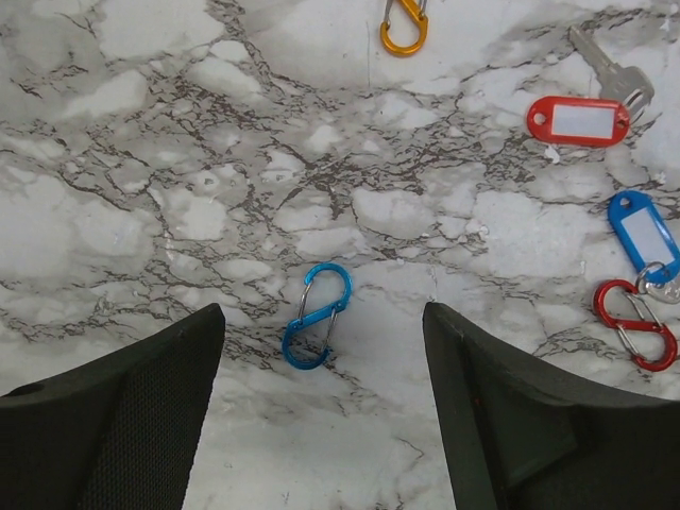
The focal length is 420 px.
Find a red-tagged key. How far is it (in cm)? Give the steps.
Position in the image: (577, 121)
Endpoints: (527, 118), (629, 124)
Apparent span = √((629 − 527)² + (124 − 118)²) = 102 px
Actual span ≈ 5.1 cm
Distance from the camera = focal length × actual span ÷ apparent span = 420 × 5.1 ÷ 102 = 21.0 cm
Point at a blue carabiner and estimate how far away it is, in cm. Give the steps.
Position in the image: (303, 321)
Endpoints: (298, 367), (335, 263)
Apparent span = √((335 − 298)² + (367 − 263)²) = 110 px
Actual span ≈ 5.1 cm
Distance from the camera = focal length × actual span ÷ apparent span = 420 × 5.1 ÷ 110 = 19.5 cm
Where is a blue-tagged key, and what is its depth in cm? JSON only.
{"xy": [641, 228], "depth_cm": 20.1}
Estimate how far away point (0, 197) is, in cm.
19.6
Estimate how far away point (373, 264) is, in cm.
20.0
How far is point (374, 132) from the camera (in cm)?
20.0
